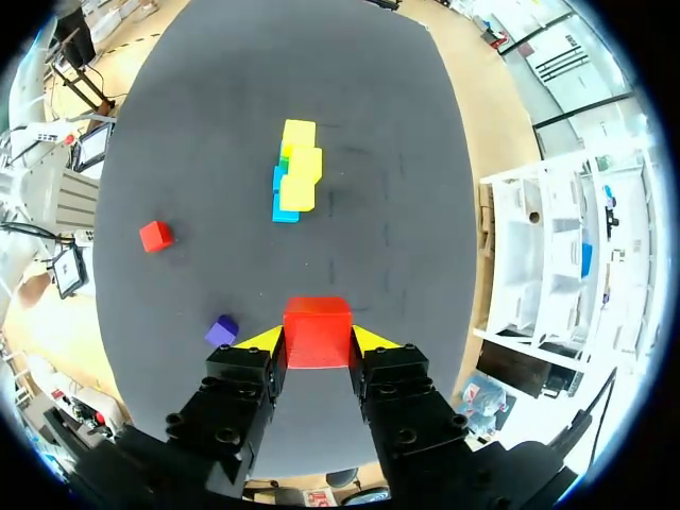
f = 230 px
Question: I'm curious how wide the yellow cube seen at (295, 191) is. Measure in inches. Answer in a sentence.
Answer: Edge to edge, the yellow cube seen at (295, 191) spans 1.2 inches.

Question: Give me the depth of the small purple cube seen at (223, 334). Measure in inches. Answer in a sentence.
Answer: The distance between the lens and the small purple cube seen at (223, 334) is 9.3 inches.

